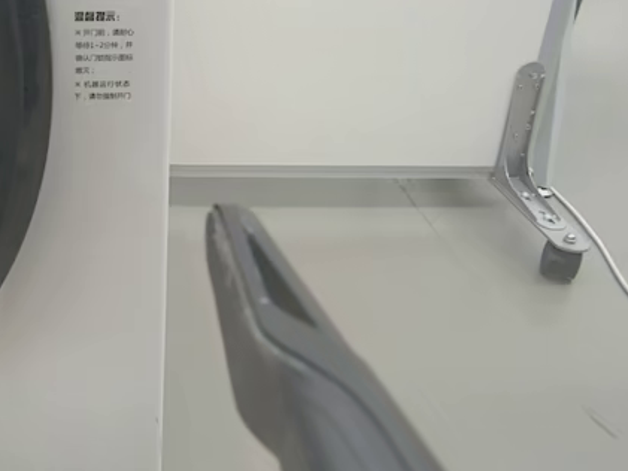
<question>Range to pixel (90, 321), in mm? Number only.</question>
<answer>411</answer>
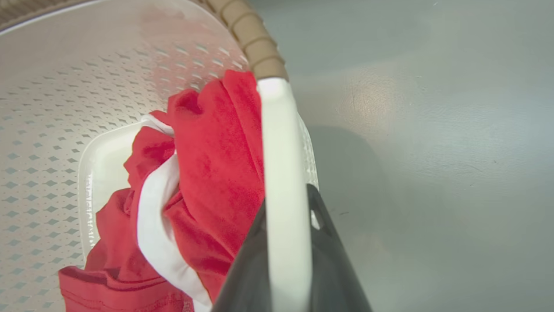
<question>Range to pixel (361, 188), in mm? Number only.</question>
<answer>203</answer>
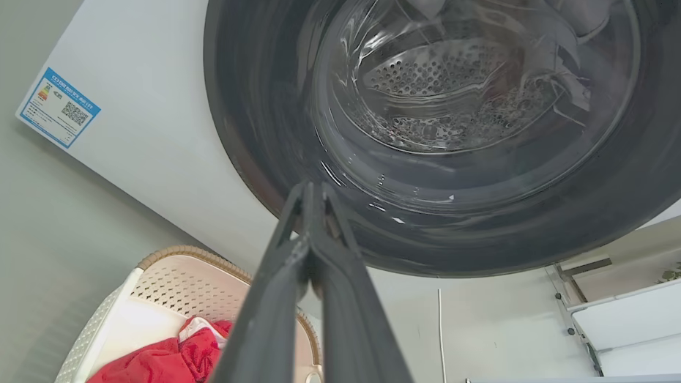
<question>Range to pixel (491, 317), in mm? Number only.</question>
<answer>1492</answer>
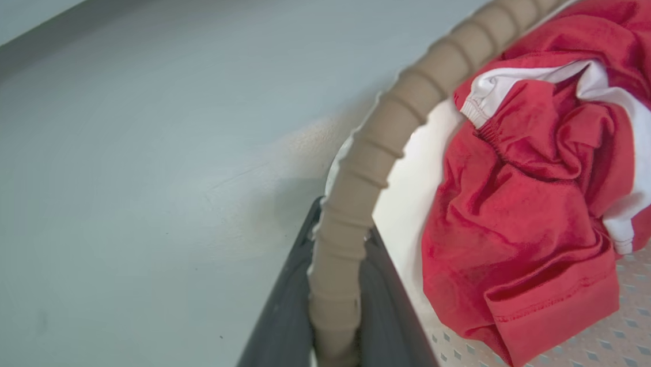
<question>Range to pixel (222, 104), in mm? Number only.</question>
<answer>189</answer>
